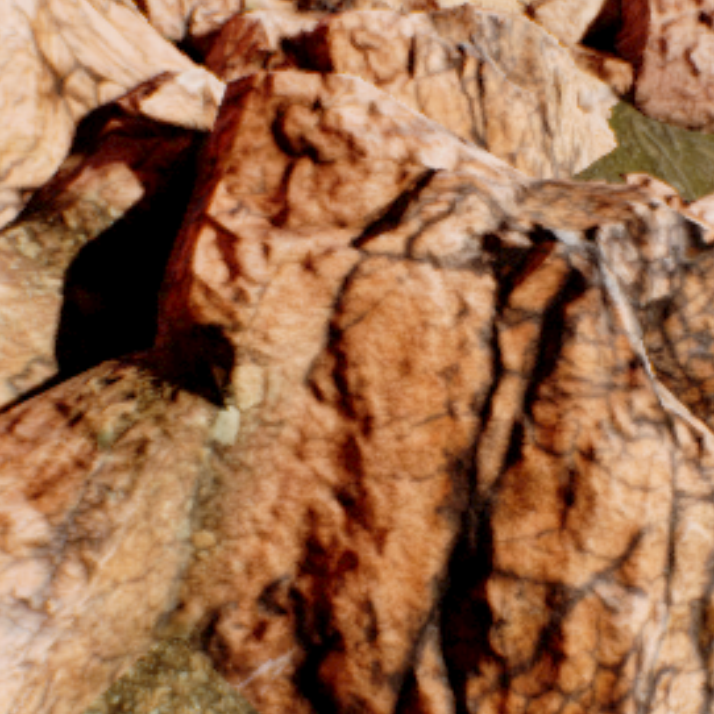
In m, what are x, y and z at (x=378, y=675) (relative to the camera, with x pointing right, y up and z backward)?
(0.31, -3.79, -10.00)

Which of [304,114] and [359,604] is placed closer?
[359,604]

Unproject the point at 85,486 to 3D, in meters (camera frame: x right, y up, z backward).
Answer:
(-2.87, -1.42, -9.75)

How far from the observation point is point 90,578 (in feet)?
31.3

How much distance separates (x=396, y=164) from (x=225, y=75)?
24.1ft

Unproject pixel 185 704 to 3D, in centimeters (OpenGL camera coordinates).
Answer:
(-190, -403, -1008)

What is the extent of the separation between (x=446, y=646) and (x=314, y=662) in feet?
5.31

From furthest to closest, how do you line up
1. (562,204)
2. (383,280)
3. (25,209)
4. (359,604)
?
(25,209) > (562,204) > (383,280) > (359,604)

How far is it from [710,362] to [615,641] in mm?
4036

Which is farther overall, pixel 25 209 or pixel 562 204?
pixel 25 209

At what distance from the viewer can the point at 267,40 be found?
700 inches

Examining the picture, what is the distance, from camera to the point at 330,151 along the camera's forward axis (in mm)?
12353

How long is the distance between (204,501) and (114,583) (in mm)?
1373

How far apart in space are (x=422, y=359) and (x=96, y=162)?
6.69m

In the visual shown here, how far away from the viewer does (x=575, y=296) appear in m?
10.4

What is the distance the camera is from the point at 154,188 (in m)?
13.7

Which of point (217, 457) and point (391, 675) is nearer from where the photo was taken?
point (391, 675)

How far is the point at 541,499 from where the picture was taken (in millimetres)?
9927

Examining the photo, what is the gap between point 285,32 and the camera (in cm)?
1828

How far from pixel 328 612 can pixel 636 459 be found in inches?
165

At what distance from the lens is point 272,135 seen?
12664mm

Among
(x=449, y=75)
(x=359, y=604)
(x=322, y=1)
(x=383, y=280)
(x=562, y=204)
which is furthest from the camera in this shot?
(x=322, y=1)

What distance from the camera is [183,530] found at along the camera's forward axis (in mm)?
10474
